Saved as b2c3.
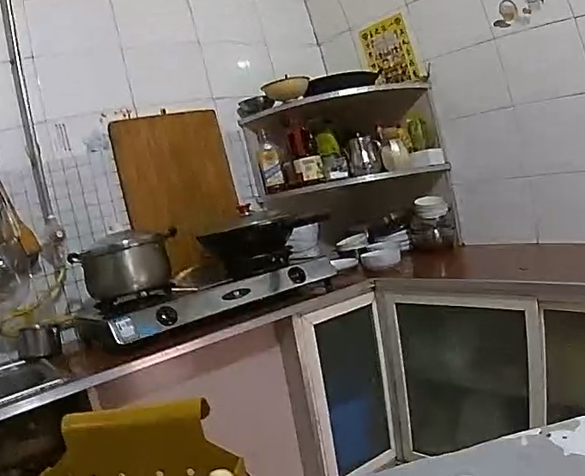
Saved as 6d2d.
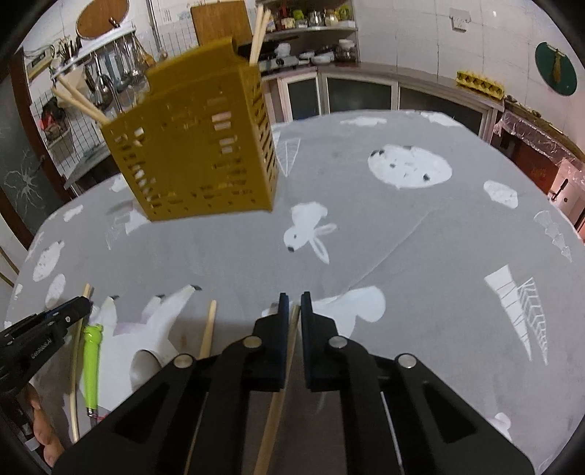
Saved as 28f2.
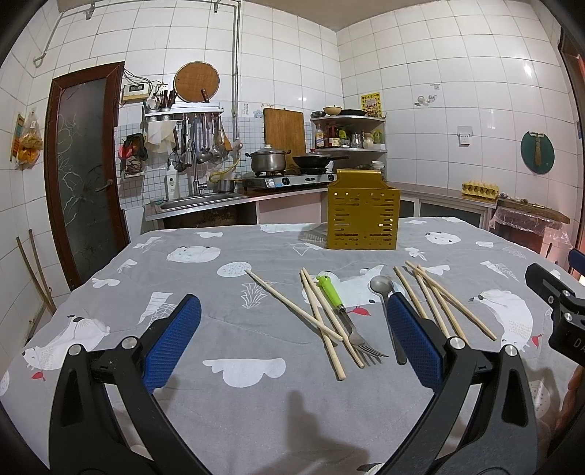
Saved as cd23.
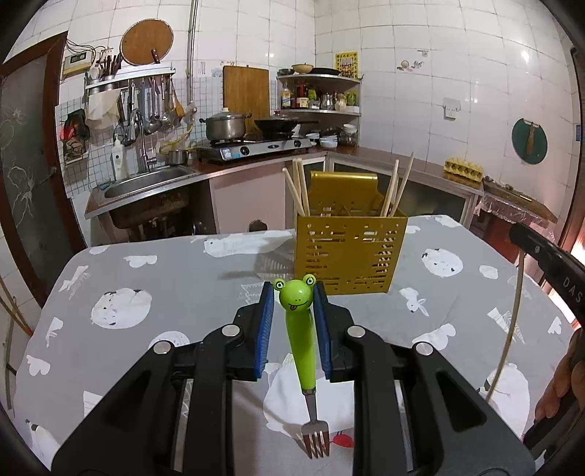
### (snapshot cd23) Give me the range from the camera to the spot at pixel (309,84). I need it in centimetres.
approx. 171 centimetres

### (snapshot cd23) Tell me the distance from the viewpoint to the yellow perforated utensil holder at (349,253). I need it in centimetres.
approx. 30 centimetres

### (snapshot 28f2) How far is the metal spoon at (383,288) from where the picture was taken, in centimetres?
approx. 30 centimetres

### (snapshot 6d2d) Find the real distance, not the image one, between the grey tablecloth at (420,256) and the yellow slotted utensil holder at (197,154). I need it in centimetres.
approx. 19 centimetres

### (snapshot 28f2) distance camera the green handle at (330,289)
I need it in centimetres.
approx. 31 centimetres

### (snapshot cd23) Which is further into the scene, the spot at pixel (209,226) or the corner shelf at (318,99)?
the corner shelf at (318,99)

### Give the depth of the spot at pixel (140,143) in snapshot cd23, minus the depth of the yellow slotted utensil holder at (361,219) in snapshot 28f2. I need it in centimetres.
62 centimetres

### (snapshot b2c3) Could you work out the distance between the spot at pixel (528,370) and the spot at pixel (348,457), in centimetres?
approx. 64 centimetres

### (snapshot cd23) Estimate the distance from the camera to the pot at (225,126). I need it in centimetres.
approx. 115 centimetres

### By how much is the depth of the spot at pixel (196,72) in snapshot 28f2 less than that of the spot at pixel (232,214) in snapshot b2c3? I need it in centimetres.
69 centimetres

